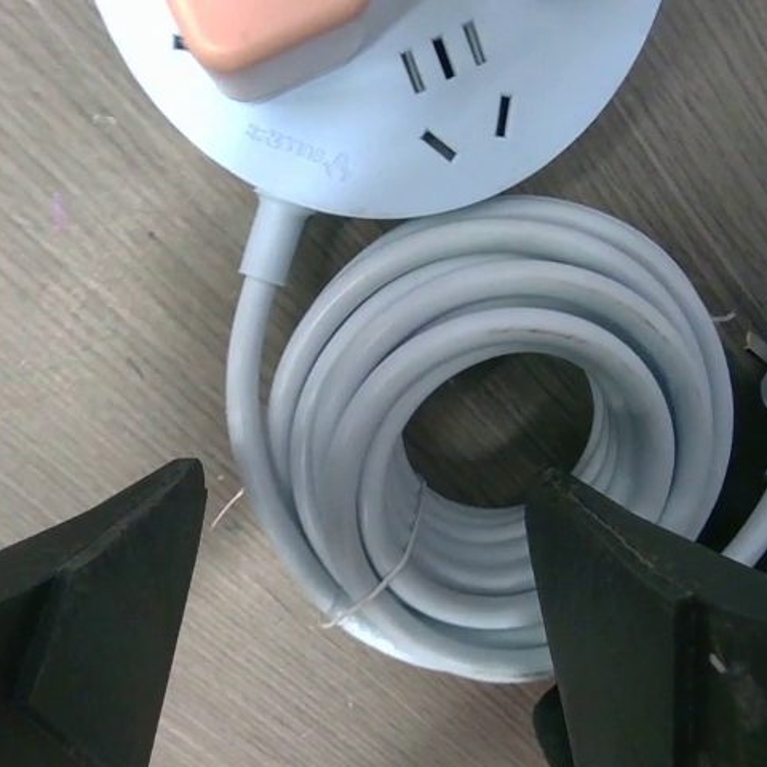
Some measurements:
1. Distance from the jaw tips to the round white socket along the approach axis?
4.6 centimeters
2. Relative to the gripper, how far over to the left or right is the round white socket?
right: 2.3 centimeters
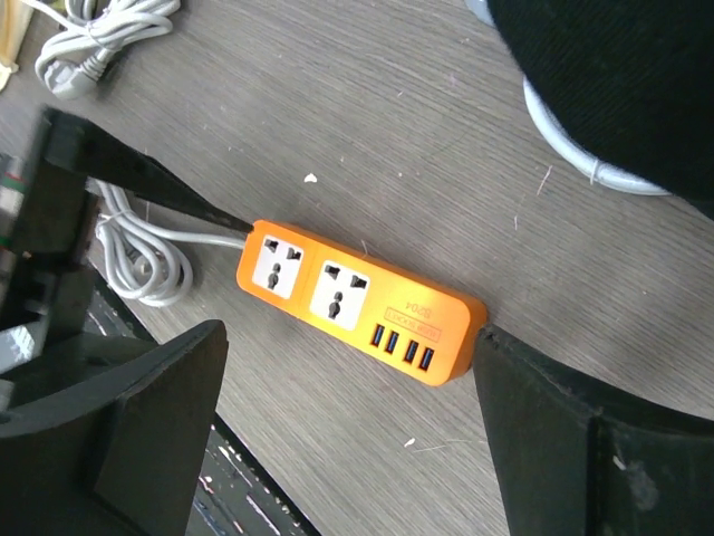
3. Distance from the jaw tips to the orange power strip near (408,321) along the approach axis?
6.7 centimeters
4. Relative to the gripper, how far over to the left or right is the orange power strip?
right: 3.2 centimeters
